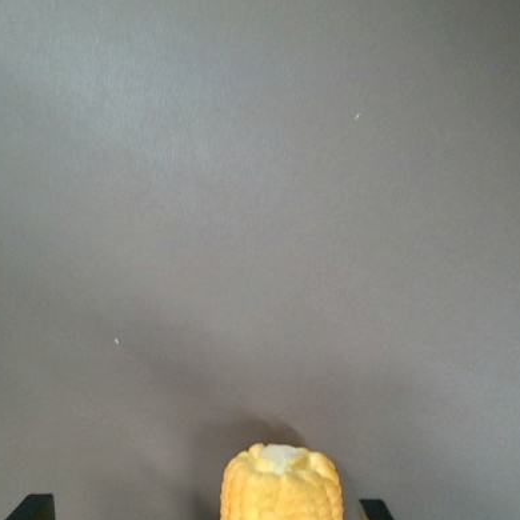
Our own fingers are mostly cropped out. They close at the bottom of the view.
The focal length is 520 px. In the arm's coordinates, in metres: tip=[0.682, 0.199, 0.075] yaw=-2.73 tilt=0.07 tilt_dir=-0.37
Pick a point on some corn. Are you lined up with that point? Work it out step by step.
Corn: pixel (282, 492)
Going straight down, the gripper lands at: (228, 438)
Error right in the image ≈ 0.024 m
Error up in the image ≈ -0.010 m
Image right, in the arm's axes = (cos(yaw), sin(yaw)) = (cos(-2.73), sin(-2.73)) = (-0.916, -0.400)
Image up, in the arm's axes = (-sin(yaw), cos(yaw)) = (0.400, -0.916)
Move = error right × image right + error up × image up = 0.024 × (-0.916, -0.400) + (-0.010) × (0.400, -0.916) = (-0.026, 0.000) m
Target = tip + move = (0.682, 0.199) + (-0.026, 0.000) = (0.656, 0.199) m
Length of the move = √((-0.026)² + 0.000²) = 0.026 m
Lined up (within 0.02 m)? 0.026 ≥ 0.02, so no
